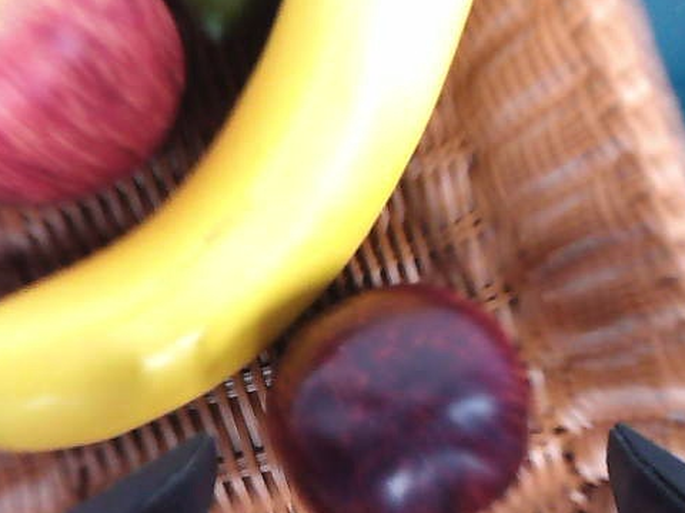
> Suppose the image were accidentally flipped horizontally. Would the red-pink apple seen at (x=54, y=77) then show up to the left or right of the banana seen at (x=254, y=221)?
right
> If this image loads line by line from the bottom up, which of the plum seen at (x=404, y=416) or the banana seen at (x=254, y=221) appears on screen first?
the plum
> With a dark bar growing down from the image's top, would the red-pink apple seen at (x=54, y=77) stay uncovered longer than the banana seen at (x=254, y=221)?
no
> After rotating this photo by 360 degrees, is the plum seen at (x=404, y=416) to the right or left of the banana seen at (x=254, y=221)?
right
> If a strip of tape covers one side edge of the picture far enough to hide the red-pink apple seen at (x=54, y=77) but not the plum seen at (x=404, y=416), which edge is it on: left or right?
left
